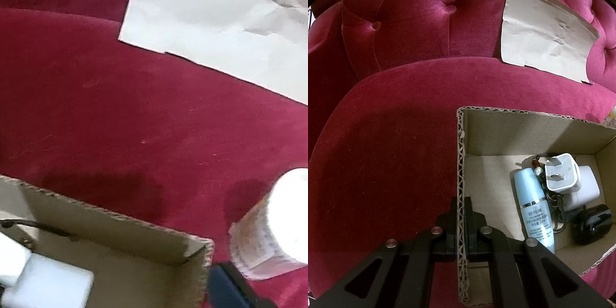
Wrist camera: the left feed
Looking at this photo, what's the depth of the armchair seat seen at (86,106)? 29.2 cm.
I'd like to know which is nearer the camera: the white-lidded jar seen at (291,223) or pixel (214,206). The white-lidded jar seen at (291,223).
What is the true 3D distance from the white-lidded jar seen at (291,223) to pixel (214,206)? 8.8 cm.
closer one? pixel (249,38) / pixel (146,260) Pixel (146,260).
